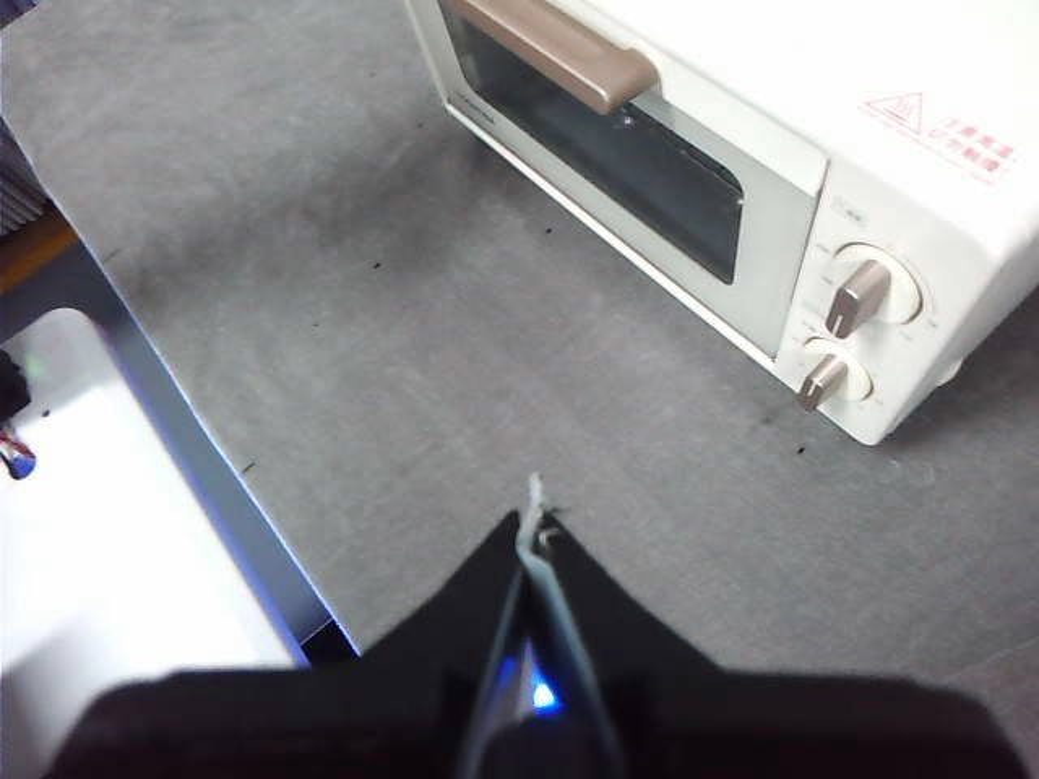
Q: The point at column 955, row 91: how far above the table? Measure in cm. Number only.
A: 20.5
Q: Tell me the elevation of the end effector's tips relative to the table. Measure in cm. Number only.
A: 27.4
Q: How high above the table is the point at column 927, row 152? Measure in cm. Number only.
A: 20.5
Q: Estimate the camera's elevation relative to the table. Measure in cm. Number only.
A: 40.5
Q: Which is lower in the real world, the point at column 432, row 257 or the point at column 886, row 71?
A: point at column 432, row 257
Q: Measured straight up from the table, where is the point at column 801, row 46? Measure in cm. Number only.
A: 20.5
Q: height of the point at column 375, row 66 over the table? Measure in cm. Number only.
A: 0.0
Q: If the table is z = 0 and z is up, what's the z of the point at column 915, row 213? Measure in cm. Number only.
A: 19.7
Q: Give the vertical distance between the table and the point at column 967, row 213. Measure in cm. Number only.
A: 20.4
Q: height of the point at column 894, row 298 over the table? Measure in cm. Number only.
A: 15.6
